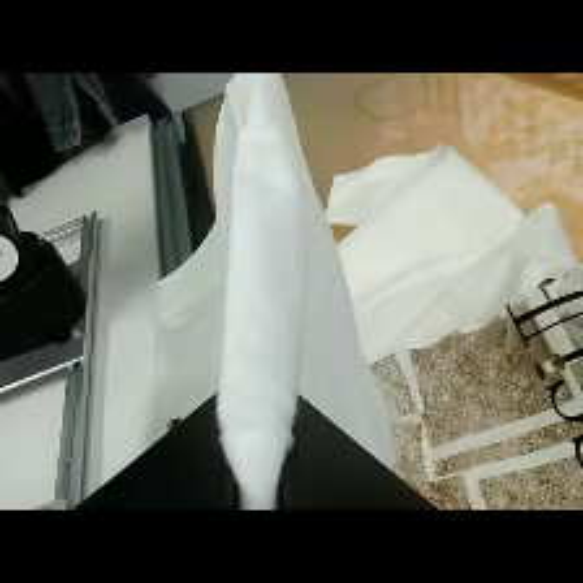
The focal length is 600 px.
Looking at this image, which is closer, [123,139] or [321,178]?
[321,178]

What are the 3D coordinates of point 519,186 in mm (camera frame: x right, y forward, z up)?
(260, 586, 134)

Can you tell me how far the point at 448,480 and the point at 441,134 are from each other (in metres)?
0.450

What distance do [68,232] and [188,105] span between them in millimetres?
374

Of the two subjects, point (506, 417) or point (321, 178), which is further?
point (321, 178)

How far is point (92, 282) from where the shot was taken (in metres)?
0.713

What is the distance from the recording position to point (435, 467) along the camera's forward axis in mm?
413

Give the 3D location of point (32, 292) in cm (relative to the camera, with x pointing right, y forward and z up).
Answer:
(-22.5, 60.8, 3.0)

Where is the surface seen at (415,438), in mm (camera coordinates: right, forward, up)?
(116, 430, -84)

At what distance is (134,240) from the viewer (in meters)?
0.772

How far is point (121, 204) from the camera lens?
2.829ft

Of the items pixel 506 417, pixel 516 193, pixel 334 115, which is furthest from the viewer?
pixel 334 115

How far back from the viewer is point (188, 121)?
1.004 meters

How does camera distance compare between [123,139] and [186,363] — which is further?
[123,139]

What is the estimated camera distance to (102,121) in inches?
40.62

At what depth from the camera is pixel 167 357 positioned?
584mm

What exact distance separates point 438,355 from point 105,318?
0.374 metres

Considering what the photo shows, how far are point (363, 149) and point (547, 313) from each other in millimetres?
387

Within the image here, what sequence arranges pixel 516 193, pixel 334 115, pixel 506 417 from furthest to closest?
pixel 334 115 > pixel 516 193 > pixel 506 417

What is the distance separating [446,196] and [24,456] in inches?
18.77

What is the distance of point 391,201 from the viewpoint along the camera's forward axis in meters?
0.617

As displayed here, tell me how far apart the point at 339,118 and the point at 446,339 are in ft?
1.504

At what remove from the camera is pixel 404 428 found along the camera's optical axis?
0.437 metres
